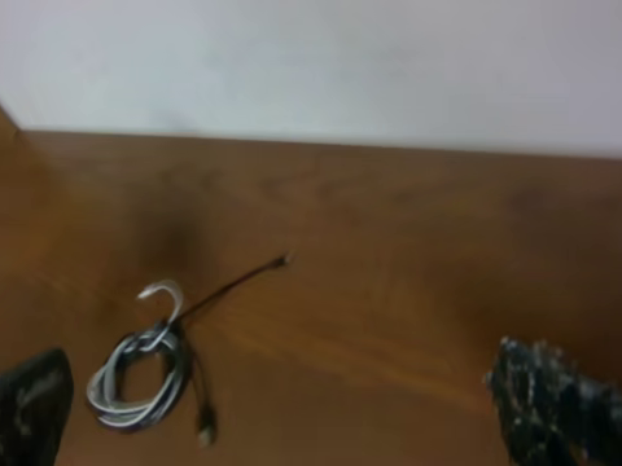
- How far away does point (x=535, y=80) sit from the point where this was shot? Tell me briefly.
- Around 487 millimeters.
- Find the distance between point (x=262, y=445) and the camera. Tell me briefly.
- About 393 millimeters from the camera.
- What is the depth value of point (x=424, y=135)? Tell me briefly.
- Close to 593 millimeters.
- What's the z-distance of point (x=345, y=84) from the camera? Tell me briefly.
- 574 millimeters.
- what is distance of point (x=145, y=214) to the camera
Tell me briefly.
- 648 millimeters.
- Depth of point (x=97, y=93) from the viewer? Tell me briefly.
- Around 763 millimeters.
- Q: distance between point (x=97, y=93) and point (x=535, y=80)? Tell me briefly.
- Somewhere around 716 millimeters.
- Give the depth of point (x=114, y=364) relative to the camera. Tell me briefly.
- It's 475 millimeters away.
